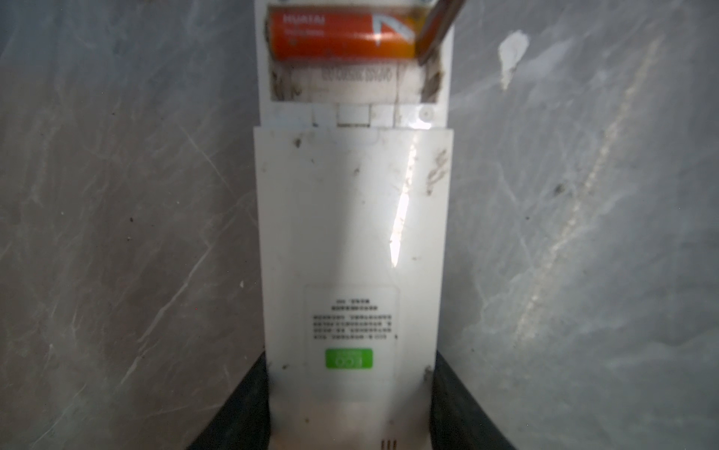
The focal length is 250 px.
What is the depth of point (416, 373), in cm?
7.9
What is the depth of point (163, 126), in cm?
11.3
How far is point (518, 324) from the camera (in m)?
0.09
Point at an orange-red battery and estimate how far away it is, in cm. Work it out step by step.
Pixel: (313, 33)
Endpoints: (266, 34), (418, 35)
Size in the image = √((418 - 266)² + (35 - 34)²) = 152 px
True size ≈ 3.9 cm
Depth = focal length × true size / size in the image = 250 × 3.9 / 152 = 6.4 cm
